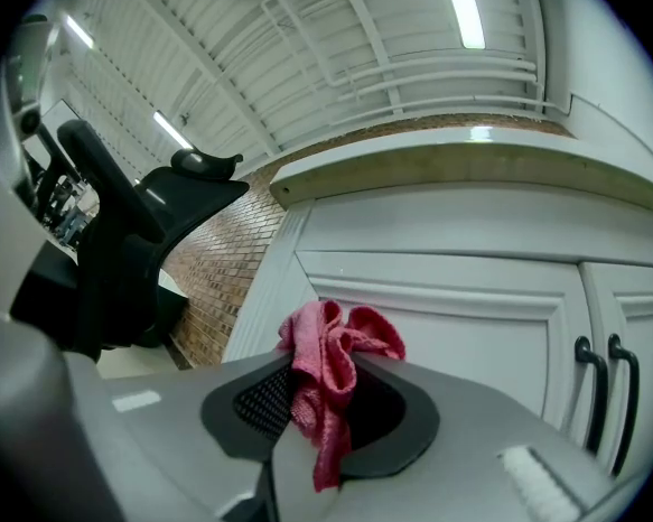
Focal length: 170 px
* **the cloth near 330,359 depth from viewpoint (m):** 0.086
* **closest between pixel 344,406 and pixel 254,295:** pixel 344,406
* **greater camera distance (pixel 182,269, pixel 178,208):** pixel 182,269
* **pixel 261,148 distance from lens (m):** 2.228
* **distance camera to pixel 270,363 (m):** 0.077
* **camera range to pixel 294,165 (m):** 0.231
* **Distance (pixel 344,406, the cloth near 330,359) (m):** 0.027
